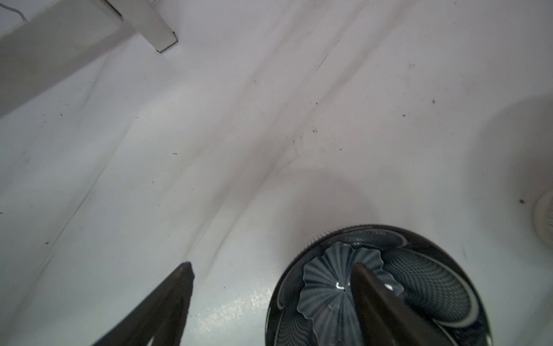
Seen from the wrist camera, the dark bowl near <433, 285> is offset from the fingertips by 9.9 cm to the right.
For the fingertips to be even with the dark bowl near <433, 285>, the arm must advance 1.0 cm.
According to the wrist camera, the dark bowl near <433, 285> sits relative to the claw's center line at 2.4 cm down.
